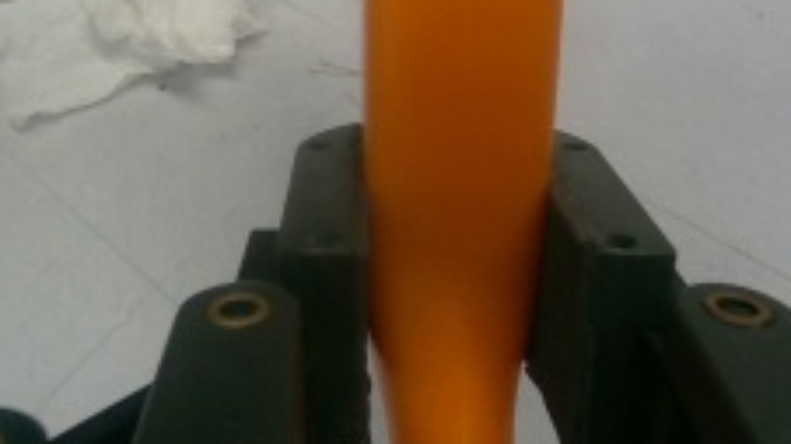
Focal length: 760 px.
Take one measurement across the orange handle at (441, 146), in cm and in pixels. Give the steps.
Real size ≈ 2.0 cm
Endpoints: (369, 146), (547, 146)
Apparent size = 547 − 369 = 178 px
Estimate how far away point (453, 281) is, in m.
0.09
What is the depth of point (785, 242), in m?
0.18
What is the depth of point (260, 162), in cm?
21.2
